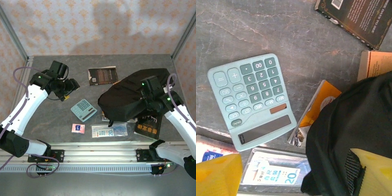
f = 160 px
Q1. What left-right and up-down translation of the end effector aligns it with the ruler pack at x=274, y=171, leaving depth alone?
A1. The horizontal and vertical correction to target the ruler pack at x=274, y=171 is 45 millimetres to the left and 239 millimetres down.

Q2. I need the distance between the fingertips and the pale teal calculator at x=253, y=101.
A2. Right now, the pale teal calculator at x=253, y=101 is 201 millimetres from the gripper tips.

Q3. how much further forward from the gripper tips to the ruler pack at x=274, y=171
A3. Projected onto the approach axis, the distance from the fingertips to the ruler pack at x=274, y=171 comes to 186 millimetres.

